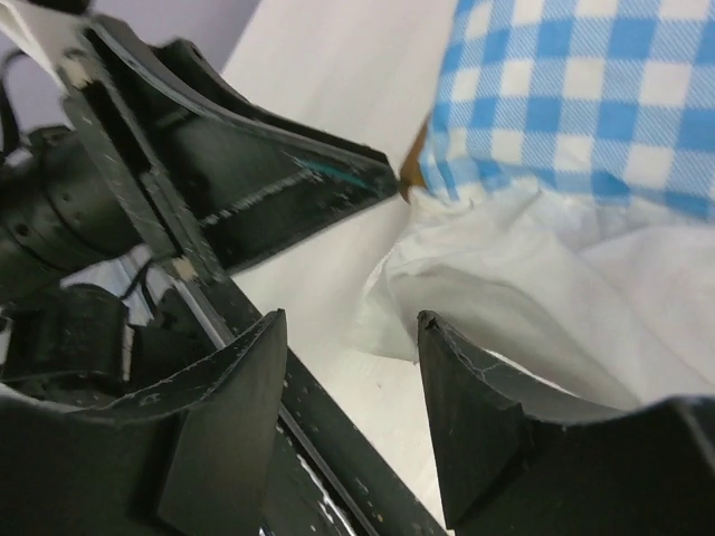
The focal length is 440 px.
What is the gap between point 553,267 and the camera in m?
0.11

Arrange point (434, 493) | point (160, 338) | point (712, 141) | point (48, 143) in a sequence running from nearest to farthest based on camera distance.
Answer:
1. point (712, 141)
2. point (48, 143)
3. point (434, 493)
4. point (160, 338)

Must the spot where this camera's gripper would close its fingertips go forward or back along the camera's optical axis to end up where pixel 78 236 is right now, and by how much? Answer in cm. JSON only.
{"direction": "forward", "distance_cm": 3.2}

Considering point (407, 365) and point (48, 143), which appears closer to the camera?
point (48, 143)

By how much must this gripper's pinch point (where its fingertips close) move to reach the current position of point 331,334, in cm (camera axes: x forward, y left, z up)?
(18.3, 1.8, -3.2)

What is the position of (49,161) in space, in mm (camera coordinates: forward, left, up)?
(175, 125, 44)

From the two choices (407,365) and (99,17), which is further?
(407,365)

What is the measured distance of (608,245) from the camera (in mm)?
112

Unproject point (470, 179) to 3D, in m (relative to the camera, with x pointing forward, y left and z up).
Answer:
(0.148, -0.039, 0.031)

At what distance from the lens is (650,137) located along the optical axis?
110 mm

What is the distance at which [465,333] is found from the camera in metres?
0.13

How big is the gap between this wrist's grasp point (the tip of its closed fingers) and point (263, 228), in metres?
0.06

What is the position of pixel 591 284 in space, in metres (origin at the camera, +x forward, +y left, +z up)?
(0.109, -0.059, -0.004)

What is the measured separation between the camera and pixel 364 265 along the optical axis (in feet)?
1.08

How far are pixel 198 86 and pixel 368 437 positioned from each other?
0.751ft

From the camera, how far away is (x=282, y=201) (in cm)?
17.2

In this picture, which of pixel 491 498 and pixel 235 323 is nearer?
pixel 491 498

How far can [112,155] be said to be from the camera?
15.2 cm

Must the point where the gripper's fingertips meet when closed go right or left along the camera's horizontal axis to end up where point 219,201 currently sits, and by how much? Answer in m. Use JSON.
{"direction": "left", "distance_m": 0.051}

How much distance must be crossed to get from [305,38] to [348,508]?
43.6cm

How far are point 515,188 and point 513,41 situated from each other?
0.04 m

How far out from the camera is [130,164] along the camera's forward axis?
0.509ft

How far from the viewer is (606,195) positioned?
0.12m

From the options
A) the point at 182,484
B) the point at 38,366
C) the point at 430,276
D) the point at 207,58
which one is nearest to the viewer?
the point at 182,484

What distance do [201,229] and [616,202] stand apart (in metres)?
0.14

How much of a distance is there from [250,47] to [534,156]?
1.620 ft

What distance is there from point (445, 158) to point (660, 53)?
0.07m
